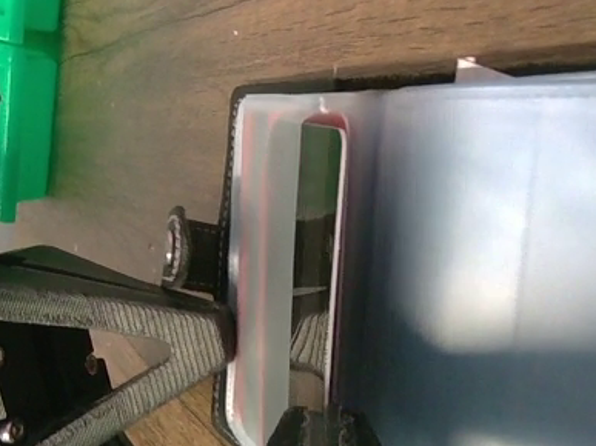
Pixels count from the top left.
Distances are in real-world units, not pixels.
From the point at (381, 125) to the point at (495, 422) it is 2.1in.
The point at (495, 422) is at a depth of 3.3in.
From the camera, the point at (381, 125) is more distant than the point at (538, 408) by 1.3in.
